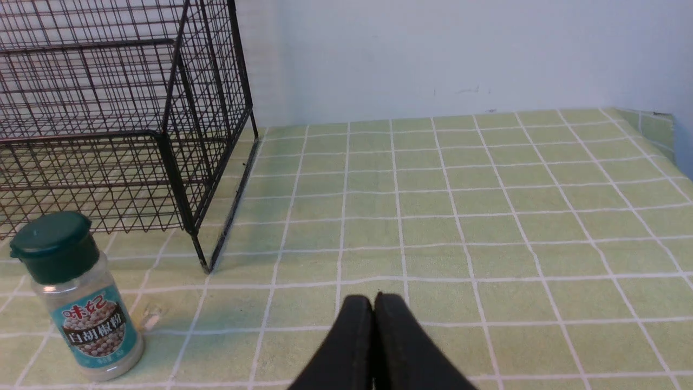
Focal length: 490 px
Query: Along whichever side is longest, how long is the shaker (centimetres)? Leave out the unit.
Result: 10.6
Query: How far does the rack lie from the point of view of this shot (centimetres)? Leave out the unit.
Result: 57.0
